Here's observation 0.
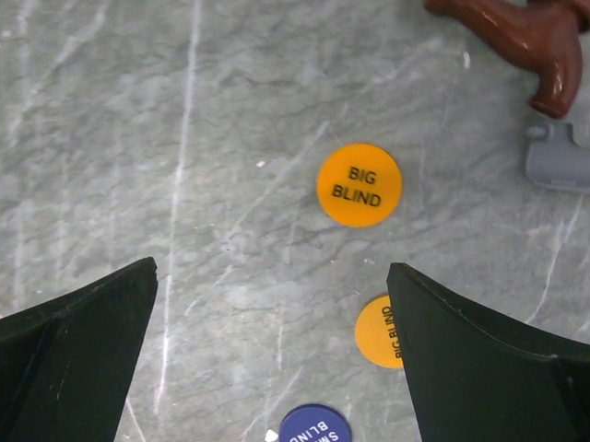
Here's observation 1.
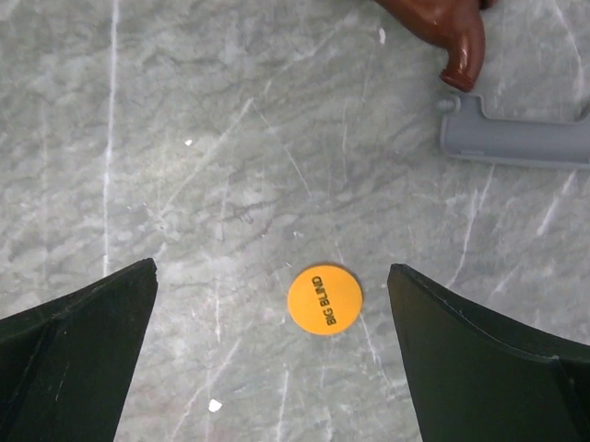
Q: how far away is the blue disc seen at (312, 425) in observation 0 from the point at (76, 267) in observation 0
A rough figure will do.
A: I get 187 millimetres.
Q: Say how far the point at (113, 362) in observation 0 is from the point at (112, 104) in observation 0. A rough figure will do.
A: About 180 millimetres.
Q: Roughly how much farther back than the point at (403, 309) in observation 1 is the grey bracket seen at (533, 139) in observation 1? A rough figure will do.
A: Close to 108 millimetres.
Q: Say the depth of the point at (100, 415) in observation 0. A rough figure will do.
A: Somewhere near 105 millimetres.
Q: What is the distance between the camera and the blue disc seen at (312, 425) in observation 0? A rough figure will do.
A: Approximately 262 millimetres.
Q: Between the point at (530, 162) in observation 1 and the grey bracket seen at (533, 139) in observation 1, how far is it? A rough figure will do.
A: The distance is about 18 millimetres.
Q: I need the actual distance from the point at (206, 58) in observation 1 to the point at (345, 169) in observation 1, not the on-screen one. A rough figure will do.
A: I get 105 millimetres.
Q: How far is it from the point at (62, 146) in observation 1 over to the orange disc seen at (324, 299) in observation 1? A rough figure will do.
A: Around 190 millimetres, point to point.
